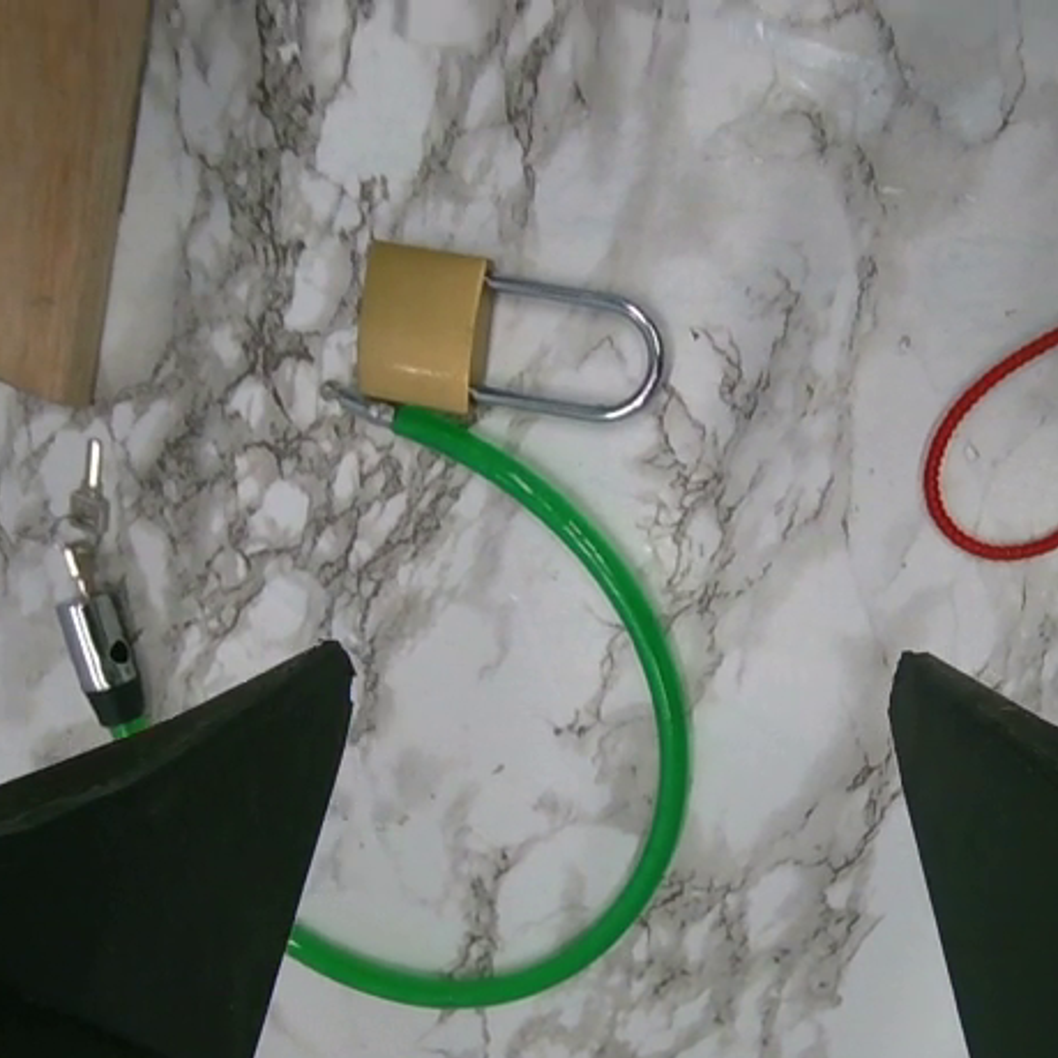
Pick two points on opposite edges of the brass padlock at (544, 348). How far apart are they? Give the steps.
True size ≈ 11.3 cm
Opposite edges: (361, 318), (664, 369)
Size in pixels = √((664 - 361)² + (369 - 318)²) = 307 px
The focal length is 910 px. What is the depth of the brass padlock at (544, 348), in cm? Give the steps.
Depth = focal length × true size / size in pixels = 910 × 11.3 / 307 = 33.5 cm
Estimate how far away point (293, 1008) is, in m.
0.436
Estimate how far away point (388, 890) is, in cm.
40.9
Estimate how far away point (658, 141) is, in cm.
31.2
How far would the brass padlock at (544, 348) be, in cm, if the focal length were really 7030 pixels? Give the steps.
Depth = focal length × true size / size in pixels = 7030 × 11.3 / 307 = 258.8 cm
